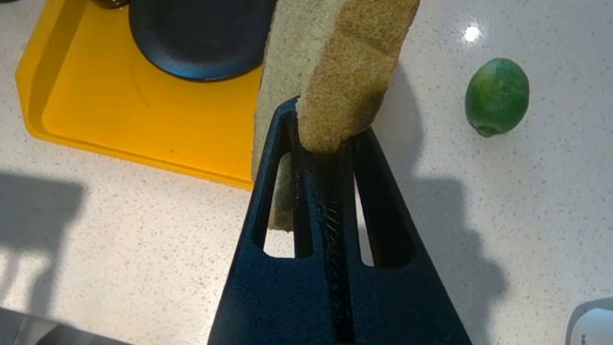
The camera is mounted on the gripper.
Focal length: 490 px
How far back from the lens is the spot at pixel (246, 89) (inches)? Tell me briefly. 23.1 inches from the camera.
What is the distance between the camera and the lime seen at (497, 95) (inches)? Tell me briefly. 20.7 inches, roughly.
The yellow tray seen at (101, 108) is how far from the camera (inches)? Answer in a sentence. The depth is 22.9 inches.
